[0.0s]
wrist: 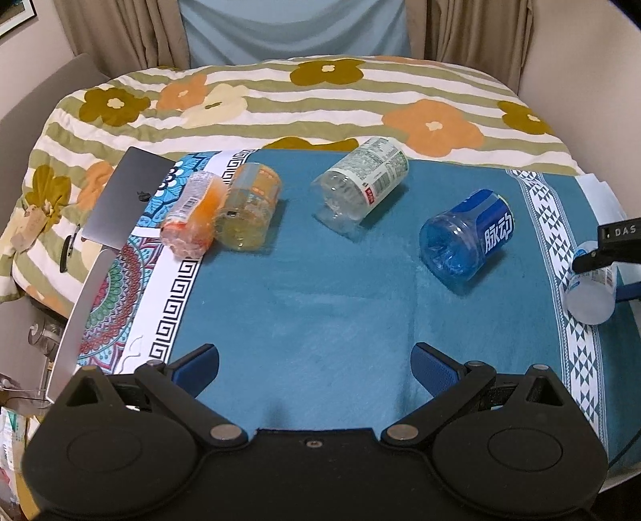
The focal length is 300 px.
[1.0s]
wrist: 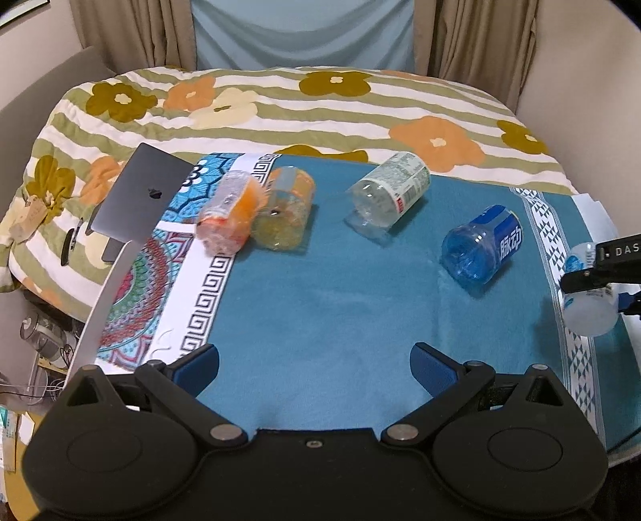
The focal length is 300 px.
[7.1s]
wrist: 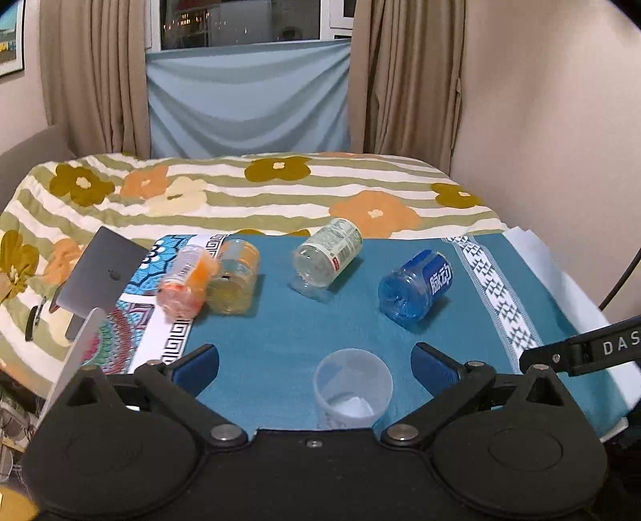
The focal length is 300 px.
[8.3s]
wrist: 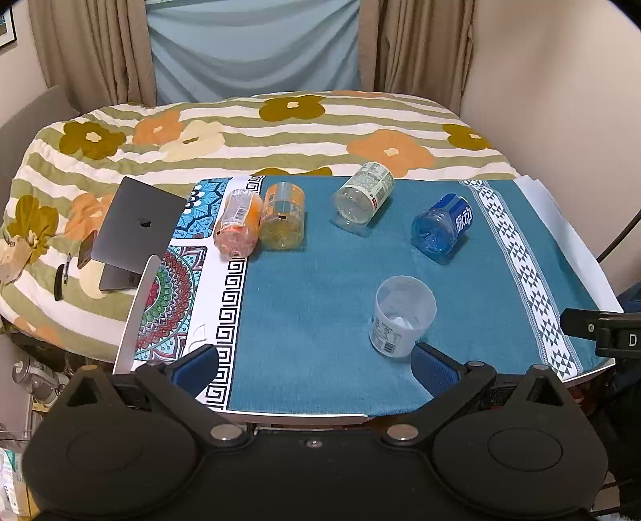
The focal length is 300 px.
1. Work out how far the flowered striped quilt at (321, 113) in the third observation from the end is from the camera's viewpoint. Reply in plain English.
The distance from the camera to the flowered striped quilt at (321, 113) in the third observation from the end is 83.0 cm.
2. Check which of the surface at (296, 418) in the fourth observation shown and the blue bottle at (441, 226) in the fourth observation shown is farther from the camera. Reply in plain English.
Of the surface at (296, 418) in the fourth observation shown and the blue bottle at (441, 226) in the fourth observation shown, the one sitting further away is the blue bottle at (441, 226) in the fourth observation shown.
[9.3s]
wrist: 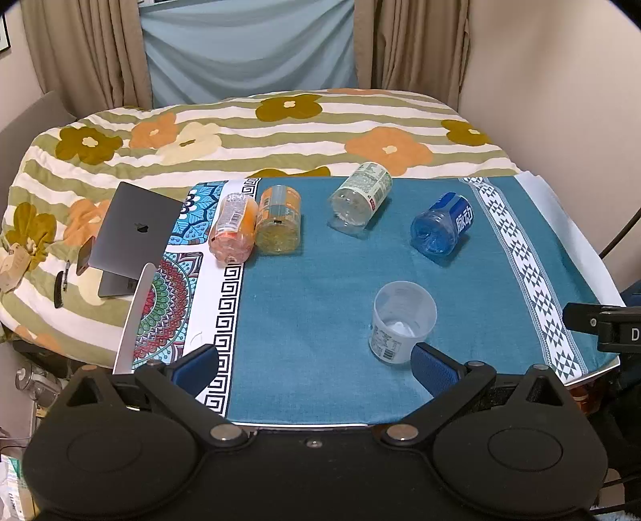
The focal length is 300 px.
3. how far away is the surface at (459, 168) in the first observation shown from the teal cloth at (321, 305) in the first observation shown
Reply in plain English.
The actual distance between the teal cloth at (321, 305) in the first observation shown and the surface at (459, 168) in the first observation shown is close to 27.1 cm.
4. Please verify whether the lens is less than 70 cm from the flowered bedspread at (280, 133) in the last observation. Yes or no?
no
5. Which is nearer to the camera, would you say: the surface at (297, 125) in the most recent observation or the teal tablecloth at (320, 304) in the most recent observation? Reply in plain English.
Between the surface at (297, 125) in the most recent observation and the teal tablecloth at (320, 304) in the most recent observation, the lens is nearest to the teal tablecloth at (320, 304) in the most recent observation.
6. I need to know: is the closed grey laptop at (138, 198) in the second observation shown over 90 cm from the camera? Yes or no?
no
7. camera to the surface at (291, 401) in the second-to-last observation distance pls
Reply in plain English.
Along the camera's viewing axis, the surface at (291, 401) in the second-to-last observation is 28.9 cm out.
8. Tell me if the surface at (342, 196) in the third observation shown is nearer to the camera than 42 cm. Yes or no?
no
